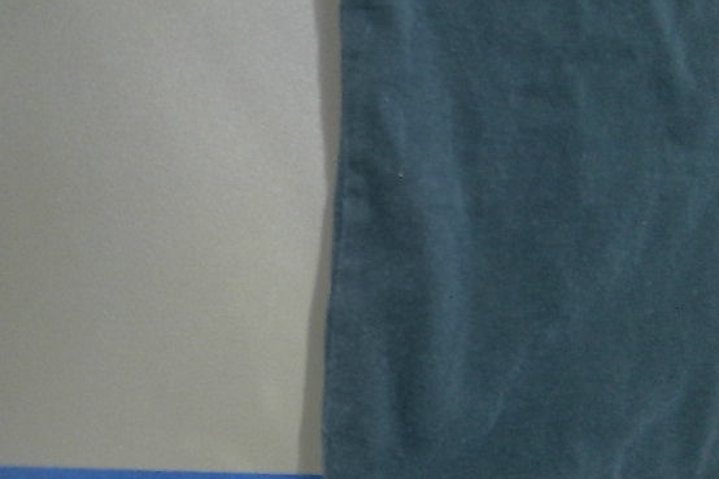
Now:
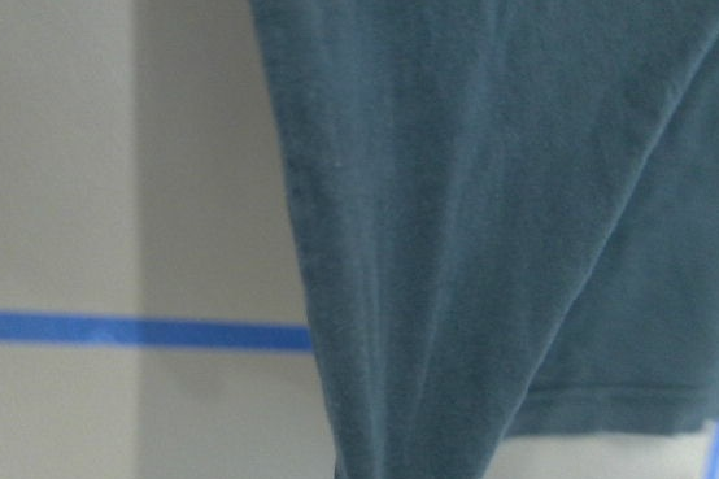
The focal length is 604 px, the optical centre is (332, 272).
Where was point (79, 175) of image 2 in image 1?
[241, 285]
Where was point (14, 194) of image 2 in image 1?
[163, 310]
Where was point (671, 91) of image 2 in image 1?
out of view
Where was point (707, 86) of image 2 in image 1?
out of view
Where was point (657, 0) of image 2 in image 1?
out of view
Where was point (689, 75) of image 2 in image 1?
out of view
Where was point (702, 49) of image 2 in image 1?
out of view
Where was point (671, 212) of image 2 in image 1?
out of view
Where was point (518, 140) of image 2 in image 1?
out of view
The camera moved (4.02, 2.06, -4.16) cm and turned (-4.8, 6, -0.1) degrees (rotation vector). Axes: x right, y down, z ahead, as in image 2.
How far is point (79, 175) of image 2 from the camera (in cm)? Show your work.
Same point in image 1: (241, 285)
Lens distortion: small
With the camera's turn undone = (241, 285) rotated by (4.8, -6, 0.1) degrees = (175, 234)
Disparity in x = 175 − 79 = 96 px
Pixels from centre = 175 − 332 = -157 px
Depth = (focal length × move right − pixels from centre × move ahead) / disparity = (604 × 4.02 − (-157) × (-4.16)) / 96 = (2428.08 − 653.12) / 96 = 1774.96 / 96 = 18.5 cm
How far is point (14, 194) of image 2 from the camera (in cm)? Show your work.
Same point in image 1: (163, 310)
Lens distortion: small
With the camera's turn undone = (163, 310) rotated by (4.8, -6, 0.1) degrees = (93, 259)
Disparity in x = 93 − 14 = 79 px
Pixels from centre = 93 − 332 = -239 px
Depth = (focal length × move right − pixels from centre × move ahead) / disparity = (604 × 4.02 − (-239) × (-4.16)) / 79 = (2428.08 − 994.24) / 79 = 1433.84 / 79 = 18.1 cm
